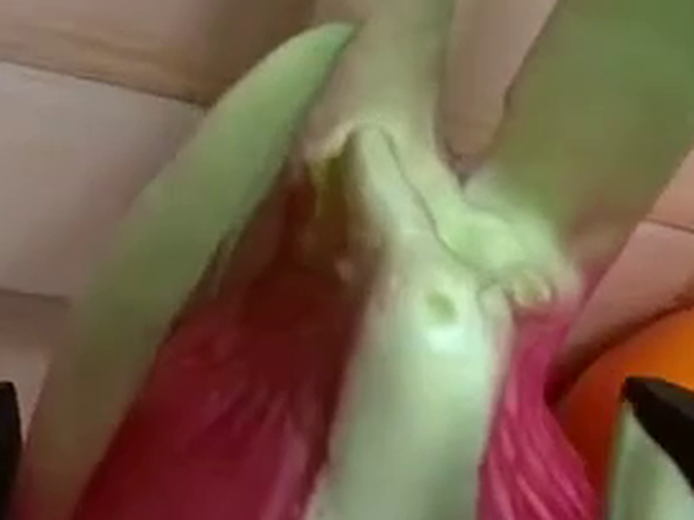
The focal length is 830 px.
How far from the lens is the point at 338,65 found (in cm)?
7.9

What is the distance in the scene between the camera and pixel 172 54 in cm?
9.1

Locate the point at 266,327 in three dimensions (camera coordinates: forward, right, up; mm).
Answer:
(79, -8, -7)

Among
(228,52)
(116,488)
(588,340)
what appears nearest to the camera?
(116,488)

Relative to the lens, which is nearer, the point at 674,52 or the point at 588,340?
the point at 674,52

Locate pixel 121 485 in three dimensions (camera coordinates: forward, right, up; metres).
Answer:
(0.072, -0.020, -0.020)

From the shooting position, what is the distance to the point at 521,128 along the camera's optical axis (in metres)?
0.091

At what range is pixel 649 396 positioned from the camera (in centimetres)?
10.6

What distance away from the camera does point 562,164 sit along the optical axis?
90 millimetres

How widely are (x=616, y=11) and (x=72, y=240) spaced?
7.0cm

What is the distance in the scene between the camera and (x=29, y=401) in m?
0.127

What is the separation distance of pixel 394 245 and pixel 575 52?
28 mm

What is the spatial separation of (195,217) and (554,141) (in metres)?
0.040

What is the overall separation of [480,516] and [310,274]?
28 millimetres

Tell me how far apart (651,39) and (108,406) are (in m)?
0.062

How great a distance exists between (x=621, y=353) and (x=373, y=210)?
0.255ft

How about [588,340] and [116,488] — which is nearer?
[116,488]

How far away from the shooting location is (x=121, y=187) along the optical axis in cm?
10.3

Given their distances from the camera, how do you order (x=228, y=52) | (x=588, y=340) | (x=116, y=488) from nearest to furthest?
1. (x=116, y=488)
2. (x=228, y=52)
3. (x=588, y=340)

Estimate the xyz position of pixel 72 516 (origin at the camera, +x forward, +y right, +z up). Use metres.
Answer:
(0.073, -0.025, -0.023)

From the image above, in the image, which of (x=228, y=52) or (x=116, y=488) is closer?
(x=116, y=488)

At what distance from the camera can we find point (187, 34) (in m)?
0.090

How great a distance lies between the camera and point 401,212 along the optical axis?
79 millimetres
